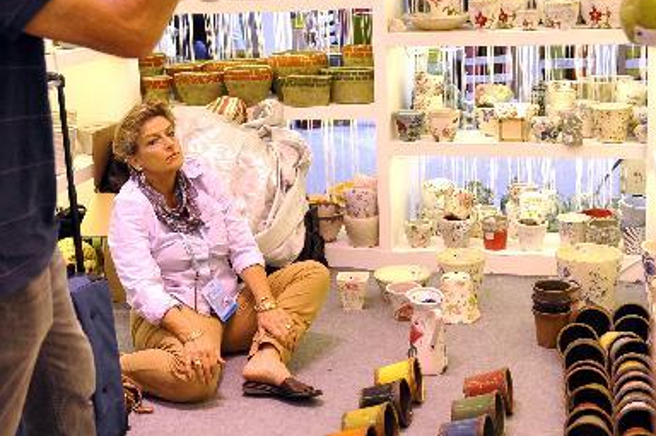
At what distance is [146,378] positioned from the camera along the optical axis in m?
3.40

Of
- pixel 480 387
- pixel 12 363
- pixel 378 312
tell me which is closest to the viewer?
pixel 12 363

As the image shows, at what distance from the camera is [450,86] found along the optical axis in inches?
190

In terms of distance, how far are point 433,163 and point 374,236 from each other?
521 mm

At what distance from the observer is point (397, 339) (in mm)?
3888

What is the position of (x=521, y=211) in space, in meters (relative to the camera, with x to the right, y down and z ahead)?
(0.80, -0.03, 4.57)

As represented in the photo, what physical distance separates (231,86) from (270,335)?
153 centimetres

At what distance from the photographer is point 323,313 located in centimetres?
417

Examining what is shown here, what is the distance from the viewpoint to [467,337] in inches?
151

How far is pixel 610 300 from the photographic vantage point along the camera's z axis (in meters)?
3.86

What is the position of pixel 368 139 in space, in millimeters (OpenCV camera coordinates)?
(184, -363, 5054)

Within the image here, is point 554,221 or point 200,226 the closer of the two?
point 200,226

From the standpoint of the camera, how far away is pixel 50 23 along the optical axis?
1.77 metres

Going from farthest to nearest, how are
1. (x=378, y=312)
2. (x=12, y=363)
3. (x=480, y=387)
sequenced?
1. (x=378, y=312)
2. (x=480, y=387)
3. (x=12, y=363)

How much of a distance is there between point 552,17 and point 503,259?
98 centimetres

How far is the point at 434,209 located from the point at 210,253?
1.38 metres

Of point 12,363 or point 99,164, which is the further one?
point 99,164

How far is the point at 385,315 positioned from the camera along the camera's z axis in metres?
4.12

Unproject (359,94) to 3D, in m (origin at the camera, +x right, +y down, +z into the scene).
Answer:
(0.13, -0.52, 4.59)

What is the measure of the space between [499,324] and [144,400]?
131 centimetres

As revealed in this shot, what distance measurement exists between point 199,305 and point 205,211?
0.30 metres

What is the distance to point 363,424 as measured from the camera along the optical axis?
2.92m
